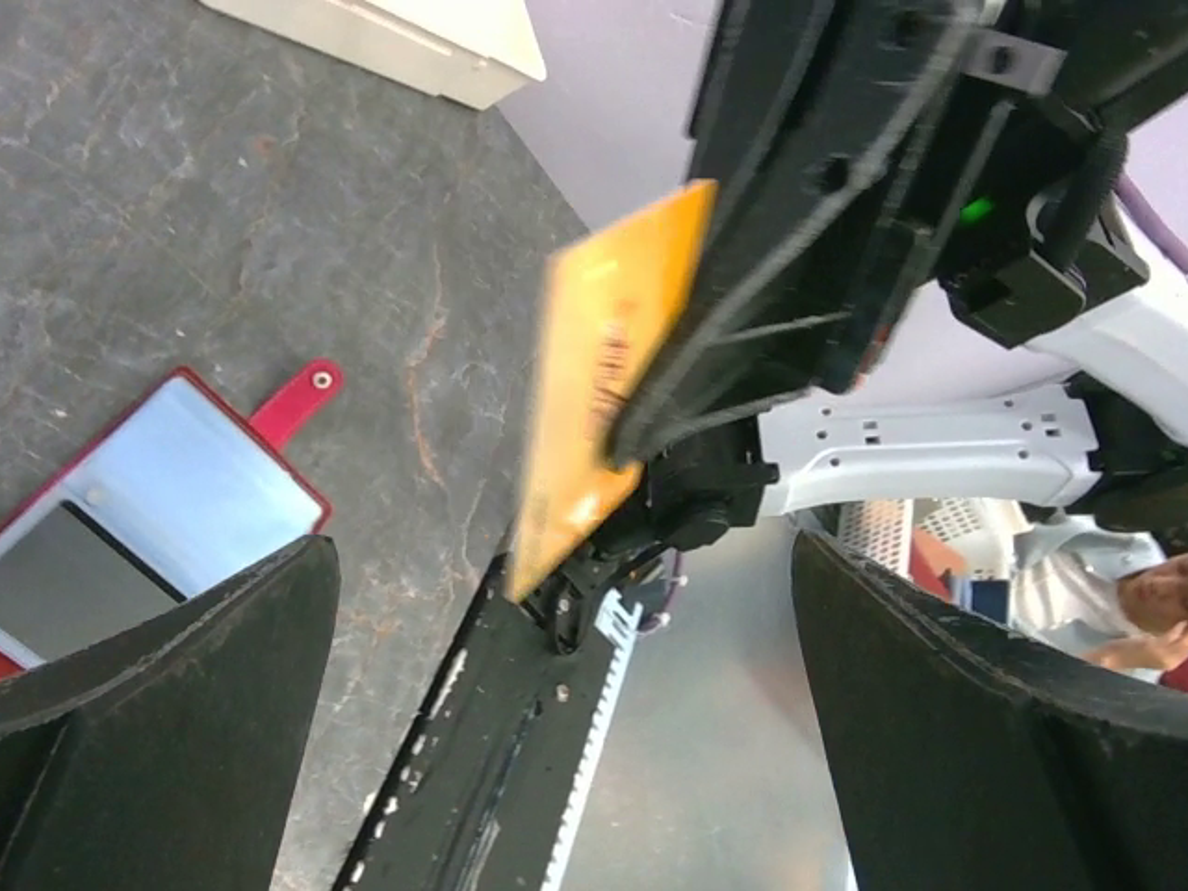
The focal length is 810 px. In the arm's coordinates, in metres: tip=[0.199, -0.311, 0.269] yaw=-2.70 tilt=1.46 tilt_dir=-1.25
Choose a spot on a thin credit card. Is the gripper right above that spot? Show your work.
Thin credit card: at (620, 277)
Going straight down, the gripper lands at: (78, 735)
Error right in the picture ≈ -0.006 m, after correcting for the viewing angle (in raw pixels, the point is right of the landing spot)
Error up in the picture ≈ 0.047 m
Picture right, in the arm's axes = (cos(yaw), sin(yaw)) = (cos(-2.70), sin(-2.70)) = (-0.904, -0.427)
Picture up, in the arm's axes = (-sin(yaw), cos(yaw)) = (0.427, -0.904)
Move = error right · picture right + error up · picture up = -0.006 · (-0.904, -0.427) + 0.047 · (0.427, -0.904) = (0.025, -0.040) m
New position = tip + move = (0.199, -0.311) + (0.025, -0.040) = (0.224, -0.351) m
Length of the move = √(0.025² + (-0.040)²) = 0.047 m
Lined up (within 0.02 m)? 0.047 ≥ 0.02, so no
